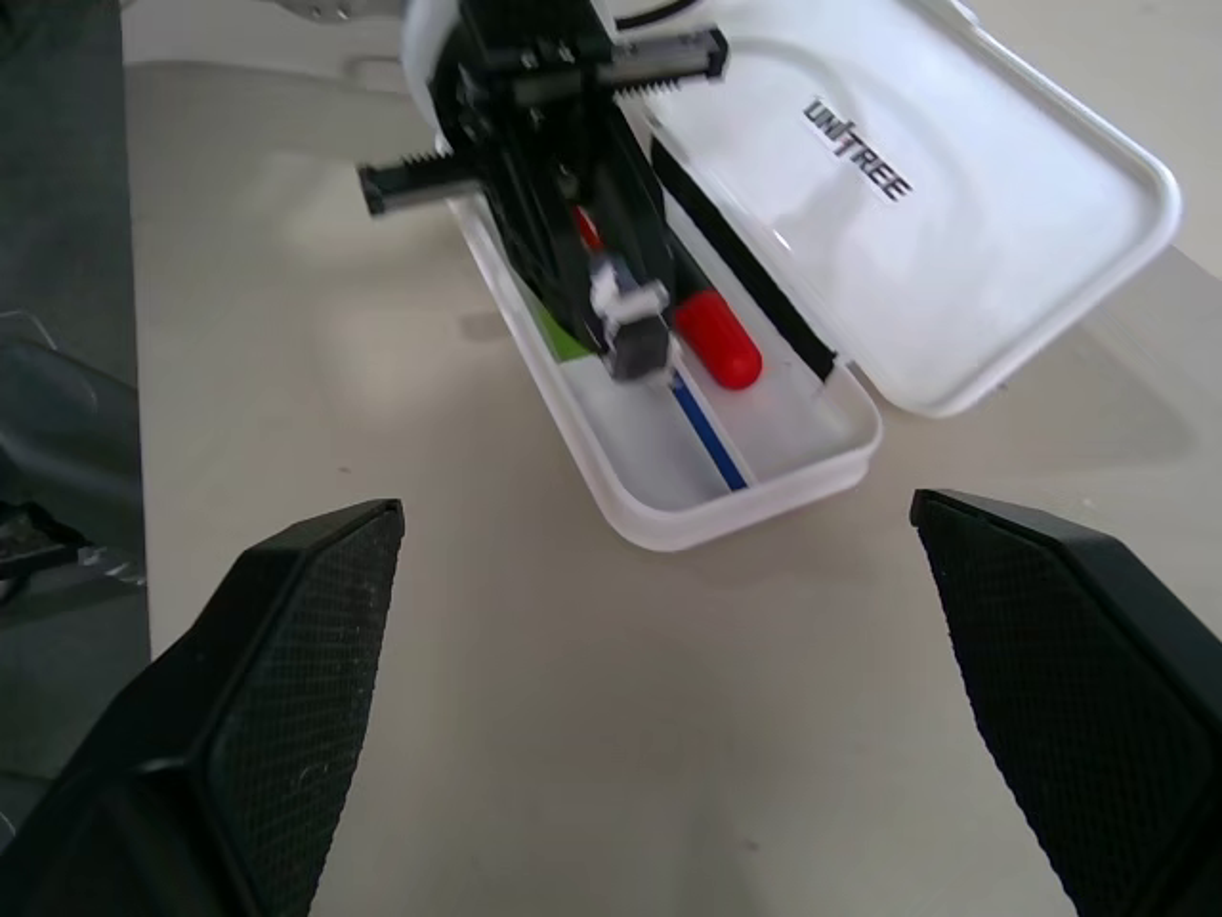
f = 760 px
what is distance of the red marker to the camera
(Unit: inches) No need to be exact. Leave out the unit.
10
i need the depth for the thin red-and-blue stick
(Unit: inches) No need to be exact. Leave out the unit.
9
